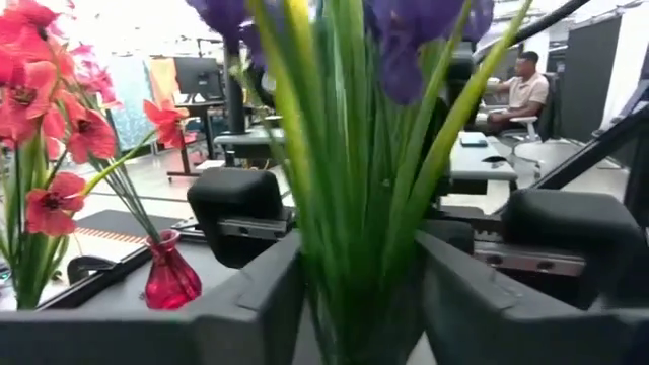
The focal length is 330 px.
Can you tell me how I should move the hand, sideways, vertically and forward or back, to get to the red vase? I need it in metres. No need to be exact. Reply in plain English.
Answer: Roughly 0.20 meters to the left, 0.20 meters down and 0.24 meters forward.
